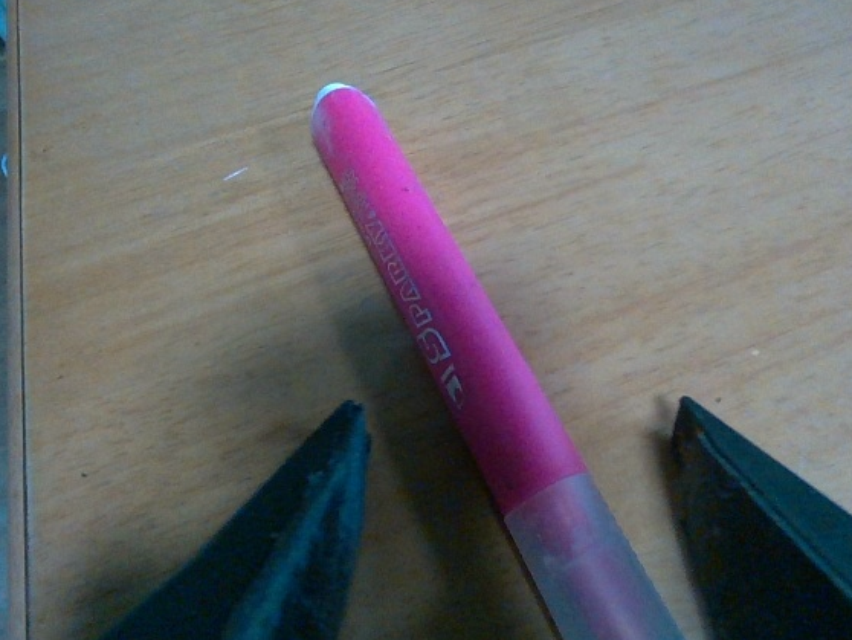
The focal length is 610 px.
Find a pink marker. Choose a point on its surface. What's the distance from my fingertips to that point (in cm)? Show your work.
Where the fingertips would meet: at (504, 436), depth ≈ 10.2 cm
Pink marker: at (609, 613), depth ≈ 8.5 cm
Forward = object depth − fingertip depth = 8.5 − 10.2 = -1.7 cm
Right of the fingertips ≈ 1.3 cm
Down from the fingertips ≈ 2.1 cm
Distance = √(forward² + right² + down²) = √((-1.7)² + 1.3² + 2.1²) = 3.0 cm
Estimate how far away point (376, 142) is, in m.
0.13
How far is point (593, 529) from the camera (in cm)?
8.9
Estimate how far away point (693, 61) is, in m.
0.15
